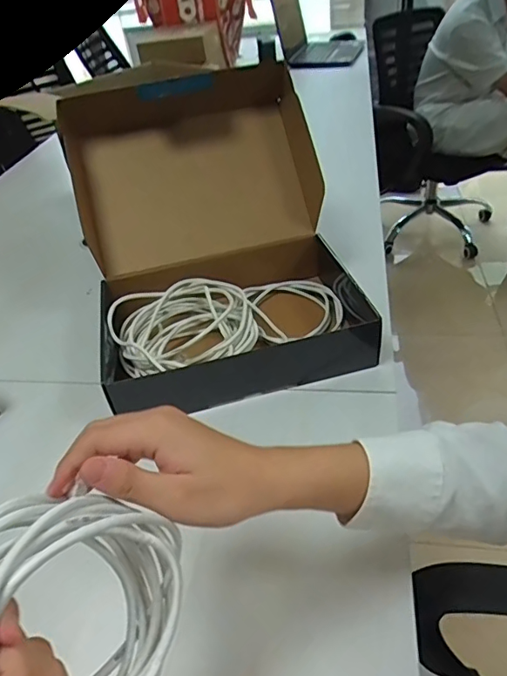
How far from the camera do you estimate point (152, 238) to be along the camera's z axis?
2.553ft

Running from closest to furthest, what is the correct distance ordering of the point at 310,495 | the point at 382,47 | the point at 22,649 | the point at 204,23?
the point at 22,649
the point at 310,495
the point at 204,23
the point at 382,47

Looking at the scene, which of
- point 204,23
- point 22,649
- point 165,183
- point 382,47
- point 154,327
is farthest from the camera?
point 382,47

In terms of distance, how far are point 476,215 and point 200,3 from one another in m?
1.420

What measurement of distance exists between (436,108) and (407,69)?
0.570 meters

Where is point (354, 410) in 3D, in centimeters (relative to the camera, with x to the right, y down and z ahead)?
(12.4, 9.0, 62.7)

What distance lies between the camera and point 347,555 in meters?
0.461

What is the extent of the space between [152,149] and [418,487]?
654mm

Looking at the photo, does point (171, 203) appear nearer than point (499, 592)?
No

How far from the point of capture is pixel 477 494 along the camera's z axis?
368 millimetres

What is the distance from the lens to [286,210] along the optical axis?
2.589 feet

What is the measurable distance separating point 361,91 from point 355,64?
0.301 m

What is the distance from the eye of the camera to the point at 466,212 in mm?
2231

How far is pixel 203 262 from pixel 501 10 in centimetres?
139.8

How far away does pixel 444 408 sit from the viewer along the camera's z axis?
201.1 centimetres

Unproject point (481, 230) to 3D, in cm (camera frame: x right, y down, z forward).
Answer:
(105.8, -50.0, 235.3)

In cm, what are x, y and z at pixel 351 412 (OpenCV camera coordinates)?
(12.1, 9.2, 62.7)

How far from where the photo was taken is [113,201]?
77.1cm

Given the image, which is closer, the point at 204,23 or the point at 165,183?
the point at 165,183

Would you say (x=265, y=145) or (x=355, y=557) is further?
(x=265, y=145)

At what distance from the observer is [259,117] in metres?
0.782

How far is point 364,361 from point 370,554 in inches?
11.21

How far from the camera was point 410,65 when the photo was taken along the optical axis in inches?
88.24
